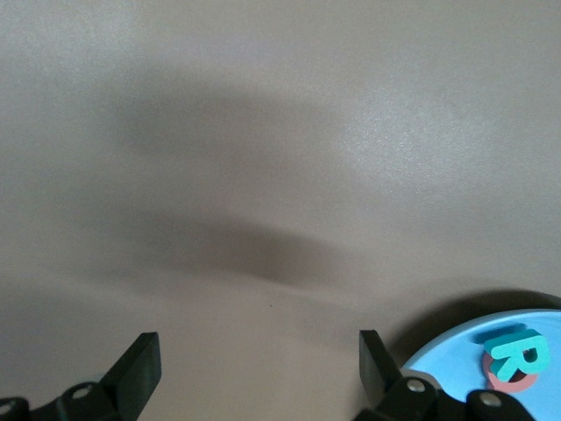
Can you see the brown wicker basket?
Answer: No.
